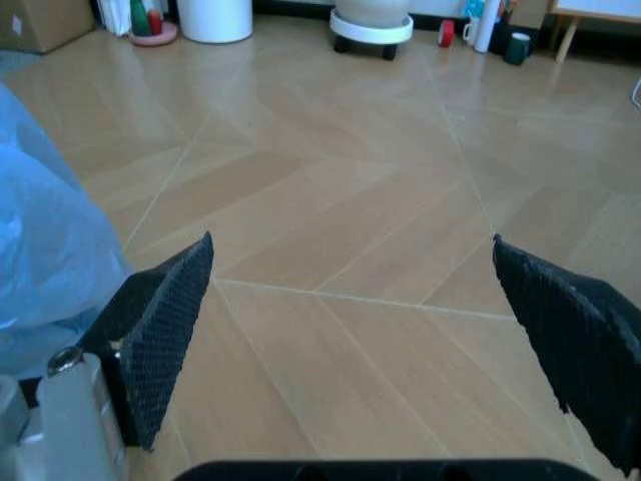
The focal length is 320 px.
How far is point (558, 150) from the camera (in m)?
1.049
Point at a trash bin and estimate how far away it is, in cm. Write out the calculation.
Location: (207, 20)
Opposite edges: (180, 21), (251, 21)
Span in the image = 251 - 180 = 71 px
Actual span ≈ 32.4 cm
Depth = focal length * actual span / span in the image = 320 * 32.4 / 71 = 146.0 cm
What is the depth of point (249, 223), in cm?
74.0
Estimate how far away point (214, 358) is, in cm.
53.2
